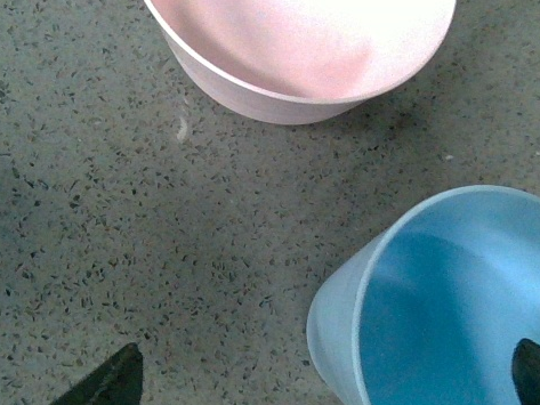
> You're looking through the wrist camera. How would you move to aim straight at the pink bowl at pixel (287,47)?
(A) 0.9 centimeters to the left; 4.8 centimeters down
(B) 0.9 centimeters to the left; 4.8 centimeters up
B
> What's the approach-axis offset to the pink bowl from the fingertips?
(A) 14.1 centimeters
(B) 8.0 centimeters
A
